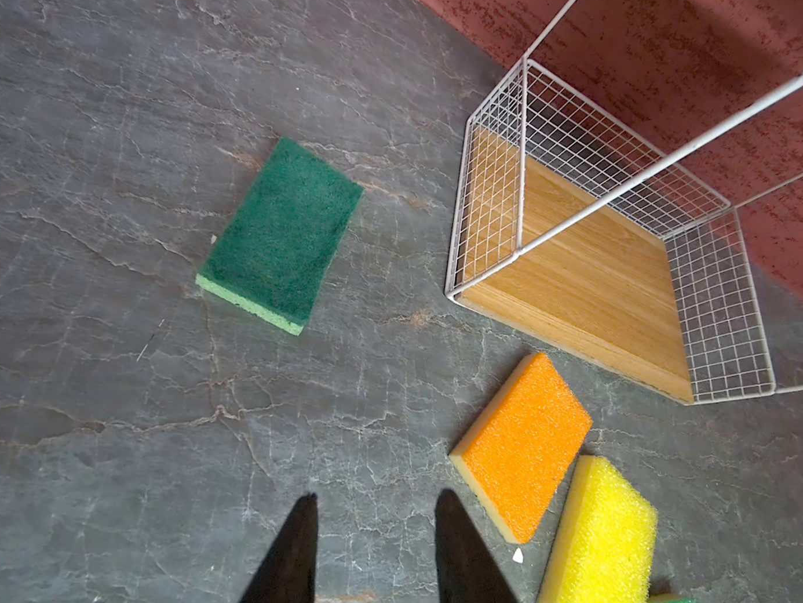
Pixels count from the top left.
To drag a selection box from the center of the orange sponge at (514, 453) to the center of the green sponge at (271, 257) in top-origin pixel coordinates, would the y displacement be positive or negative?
negative
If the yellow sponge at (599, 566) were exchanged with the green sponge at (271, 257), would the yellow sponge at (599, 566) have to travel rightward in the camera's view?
no
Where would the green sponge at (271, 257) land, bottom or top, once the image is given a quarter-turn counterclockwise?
bottom
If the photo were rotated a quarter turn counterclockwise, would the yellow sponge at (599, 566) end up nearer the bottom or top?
top
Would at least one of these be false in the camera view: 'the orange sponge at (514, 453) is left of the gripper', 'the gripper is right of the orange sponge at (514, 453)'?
yes
